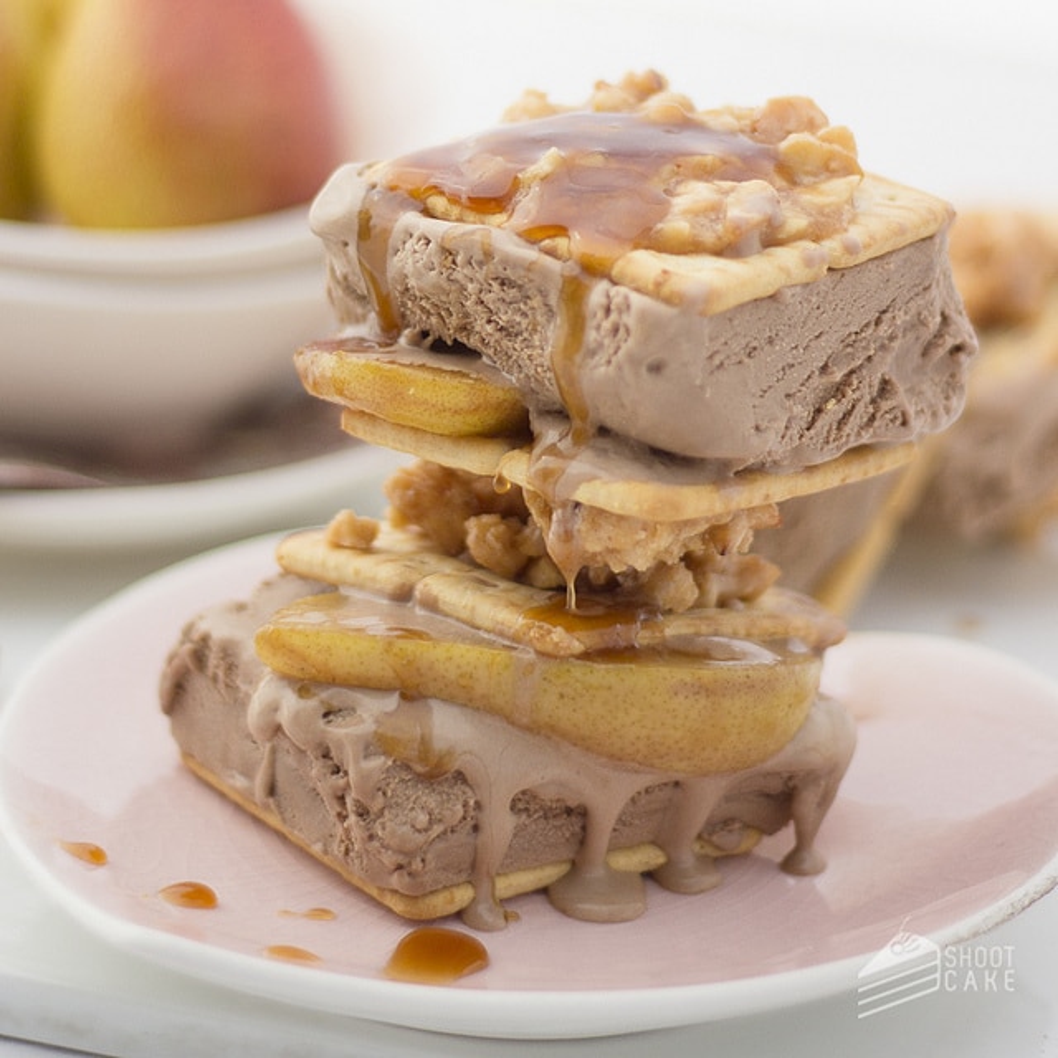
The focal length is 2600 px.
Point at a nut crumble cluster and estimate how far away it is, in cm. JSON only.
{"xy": [526, 557], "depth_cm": 34.5}
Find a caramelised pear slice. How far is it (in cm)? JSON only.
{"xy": [557, 690], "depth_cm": 33.1}
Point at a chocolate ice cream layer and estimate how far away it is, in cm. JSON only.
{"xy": [470, 786], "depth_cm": 33.2}
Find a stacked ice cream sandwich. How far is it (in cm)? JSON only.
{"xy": [581, 505], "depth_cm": 31.4}
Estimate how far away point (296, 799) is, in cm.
34.3
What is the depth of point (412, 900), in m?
0.33
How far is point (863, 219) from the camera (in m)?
0.32
